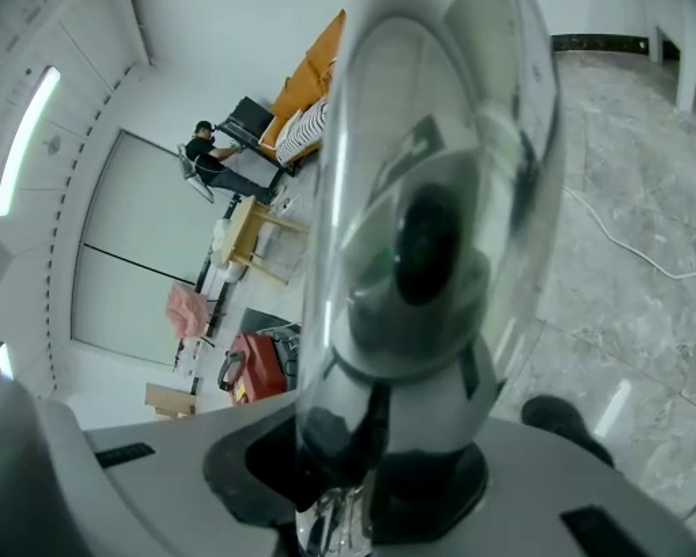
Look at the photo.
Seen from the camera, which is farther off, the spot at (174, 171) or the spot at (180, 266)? My answer is the spot at (180, 266).
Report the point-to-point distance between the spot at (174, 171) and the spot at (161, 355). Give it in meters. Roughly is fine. Roughly 3.2 metres.
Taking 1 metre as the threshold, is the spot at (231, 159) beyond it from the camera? yes
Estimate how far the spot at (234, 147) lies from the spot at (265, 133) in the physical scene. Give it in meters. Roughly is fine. 0.6 metres
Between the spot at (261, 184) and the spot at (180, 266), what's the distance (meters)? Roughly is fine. Approximately 1.9 metres.
